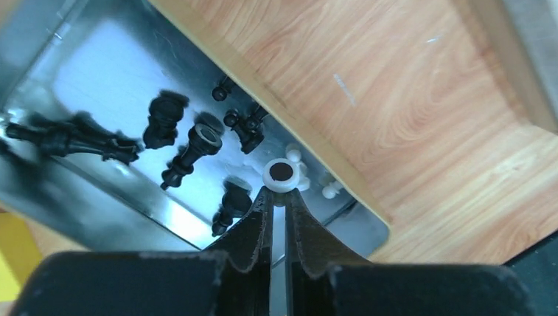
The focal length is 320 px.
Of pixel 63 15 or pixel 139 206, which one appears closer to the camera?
pixel 63 15

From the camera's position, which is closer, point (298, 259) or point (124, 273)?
point (124, 273)

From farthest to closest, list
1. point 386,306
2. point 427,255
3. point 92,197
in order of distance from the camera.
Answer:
point 427,255
point 92,197
point 386,306

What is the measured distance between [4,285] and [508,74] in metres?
0.33

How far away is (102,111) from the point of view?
17.8 centimetres

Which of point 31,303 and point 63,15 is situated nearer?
point 31,303

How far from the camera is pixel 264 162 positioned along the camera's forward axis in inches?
7.80

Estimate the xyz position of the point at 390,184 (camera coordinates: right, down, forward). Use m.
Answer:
(0.076, 0.018, 0.217)

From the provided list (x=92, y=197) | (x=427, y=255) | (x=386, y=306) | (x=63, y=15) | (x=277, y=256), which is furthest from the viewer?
(x=427, y=255)

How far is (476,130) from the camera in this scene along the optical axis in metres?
0.20

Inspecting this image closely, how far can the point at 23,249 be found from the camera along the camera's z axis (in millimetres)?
202

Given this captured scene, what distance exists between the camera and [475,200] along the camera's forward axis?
9.02 inches

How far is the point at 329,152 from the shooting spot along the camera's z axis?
0.576 ft

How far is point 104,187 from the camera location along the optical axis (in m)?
0.19

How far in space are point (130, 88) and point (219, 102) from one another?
0.05 meters

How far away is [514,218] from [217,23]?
0.25 metres

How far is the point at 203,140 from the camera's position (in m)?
0.18

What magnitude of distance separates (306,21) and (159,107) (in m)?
0.09

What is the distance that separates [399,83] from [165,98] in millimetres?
133

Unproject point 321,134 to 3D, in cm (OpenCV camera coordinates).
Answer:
(2.6, -1.5, 19.6)

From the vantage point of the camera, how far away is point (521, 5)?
146 millimetres

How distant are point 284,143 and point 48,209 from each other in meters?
0.13

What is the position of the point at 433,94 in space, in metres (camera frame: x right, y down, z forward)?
(0.093, -0.038, 0.190)
